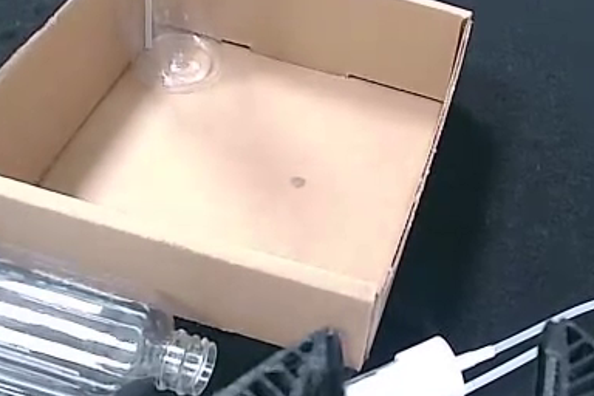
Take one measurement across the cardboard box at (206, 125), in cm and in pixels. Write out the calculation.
Real size ~ 15.8 cm
Opposite edges: (7, 61), (420, 194)
Size in the image = sqrt((420 - 7)**2 + (194 - 61)**2) = 434 px
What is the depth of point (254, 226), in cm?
27.7
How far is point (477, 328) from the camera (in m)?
0.263
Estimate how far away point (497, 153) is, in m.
0.311
